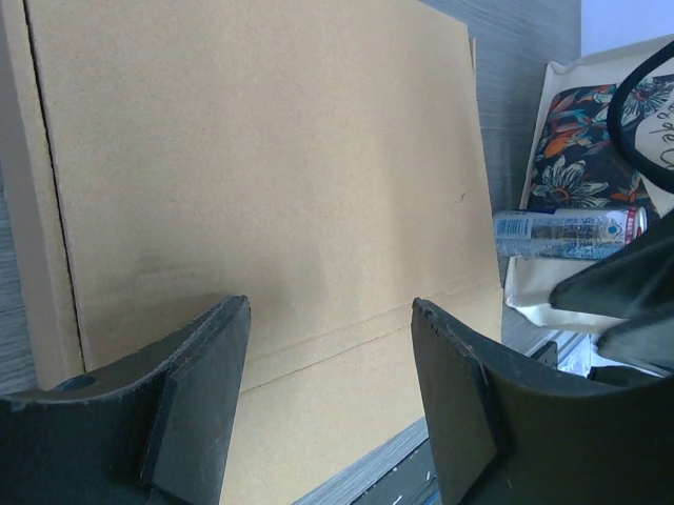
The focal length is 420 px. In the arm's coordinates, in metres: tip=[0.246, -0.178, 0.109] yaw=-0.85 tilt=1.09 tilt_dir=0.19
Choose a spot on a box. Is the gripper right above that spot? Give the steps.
Box: at (279, 153)
Going straight down, the gripper lands at: (274, 297)
Offset right in the image ≈ 0.001 m
Offset up in the image ≈ 0.060 m
Image right, in the arm's axes = (cos(yaw), sin(yaw)) = (cos(-0.85), sin(-0.85)) = (0.660, -0.751)
Image up, in the arm's axes = (-sin(yaw), cos(yaw)) = (0.751, 0.660)
Move = offset right × image right + offset up × image up = 0.001 × (0.660, -0.751) + 0.060 × (0.751, 0.660) = (0.046, 0.039) m
Goal = tip + move = (0.246, -0.178) + (0.046, 0.039) = (0.292, -0.139) m
Length of the move = √(0.046² + 0.039²) = 0.060 m
Lined up (within 0.02 m)? 0.060 ≥ 0.02, so no
